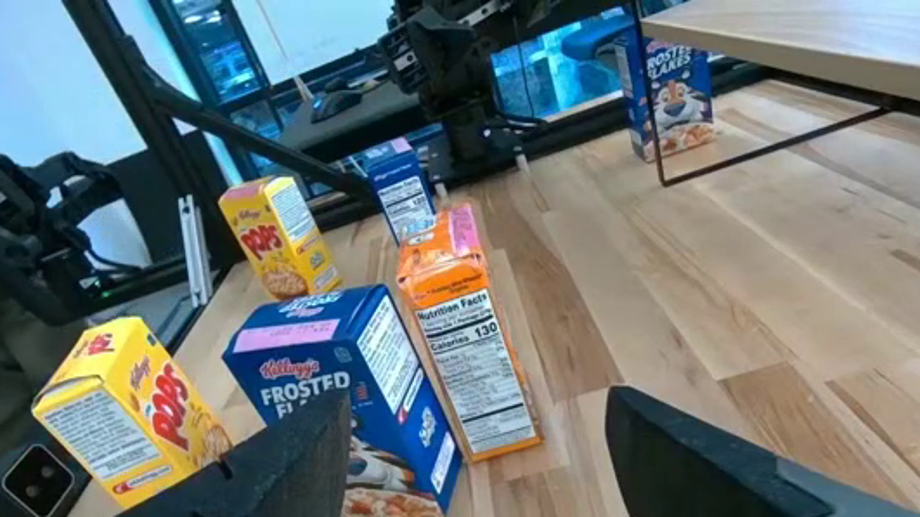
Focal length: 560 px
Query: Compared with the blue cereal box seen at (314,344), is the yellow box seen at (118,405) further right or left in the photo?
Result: Left.
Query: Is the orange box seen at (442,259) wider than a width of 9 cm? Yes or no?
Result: No.
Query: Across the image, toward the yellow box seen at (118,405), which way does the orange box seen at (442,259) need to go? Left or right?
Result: Left.
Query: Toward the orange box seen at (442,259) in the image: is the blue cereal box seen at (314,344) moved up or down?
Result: Up.
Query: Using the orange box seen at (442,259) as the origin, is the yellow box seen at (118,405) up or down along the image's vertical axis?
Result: Down.
